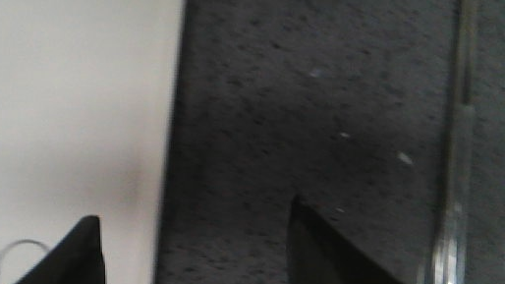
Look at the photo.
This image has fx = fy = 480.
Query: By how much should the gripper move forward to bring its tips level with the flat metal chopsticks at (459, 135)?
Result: about 108mm
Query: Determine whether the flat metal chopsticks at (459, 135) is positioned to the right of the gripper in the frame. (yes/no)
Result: yes
